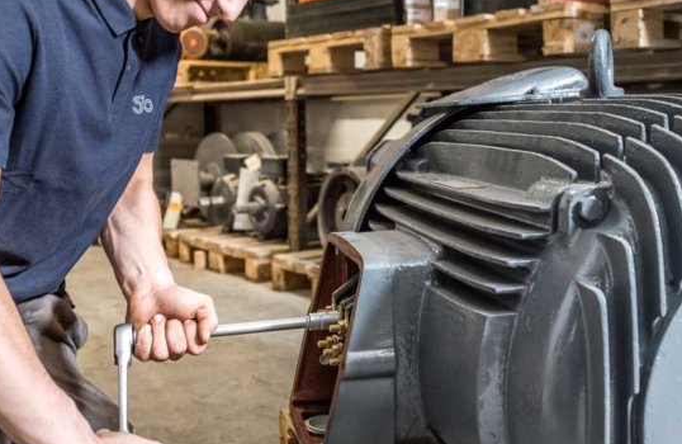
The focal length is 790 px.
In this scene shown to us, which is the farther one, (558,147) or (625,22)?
(625,22)

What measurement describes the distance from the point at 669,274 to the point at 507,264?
19 cm

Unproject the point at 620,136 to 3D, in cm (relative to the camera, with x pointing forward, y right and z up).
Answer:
(106, 38, 12)

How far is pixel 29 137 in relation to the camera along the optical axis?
4.07ft

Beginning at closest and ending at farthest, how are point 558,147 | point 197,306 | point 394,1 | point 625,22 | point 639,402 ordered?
point 639,402 → point 558,147 → point 197,306 → point 625,22 → point 394,1

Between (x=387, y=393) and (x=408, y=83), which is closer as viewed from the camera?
(x=387, y=393)

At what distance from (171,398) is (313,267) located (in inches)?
49.2

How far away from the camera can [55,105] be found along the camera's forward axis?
1.24 metres

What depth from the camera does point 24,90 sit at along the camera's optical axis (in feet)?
3.98

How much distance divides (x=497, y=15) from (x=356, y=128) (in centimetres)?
253

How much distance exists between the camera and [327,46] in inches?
146

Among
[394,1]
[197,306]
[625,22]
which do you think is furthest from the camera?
[394,1]

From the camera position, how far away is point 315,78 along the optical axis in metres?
4.02

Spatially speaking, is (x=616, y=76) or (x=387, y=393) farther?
(x=616, y=76)

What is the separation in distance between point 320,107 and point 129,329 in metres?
4.57

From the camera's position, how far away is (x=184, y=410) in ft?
8.39

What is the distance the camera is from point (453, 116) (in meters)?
1.55

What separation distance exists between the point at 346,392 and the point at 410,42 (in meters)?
2.31

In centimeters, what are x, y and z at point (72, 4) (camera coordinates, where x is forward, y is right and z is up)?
(126, -43, 35)

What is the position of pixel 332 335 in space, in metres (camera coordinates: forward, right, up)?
(1.31, -0.01, -0.18)

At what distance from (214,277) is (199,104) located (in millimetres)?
2677

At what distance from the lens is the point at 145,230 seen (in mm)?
1678

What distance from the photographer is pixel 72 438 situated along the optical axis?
1.03m
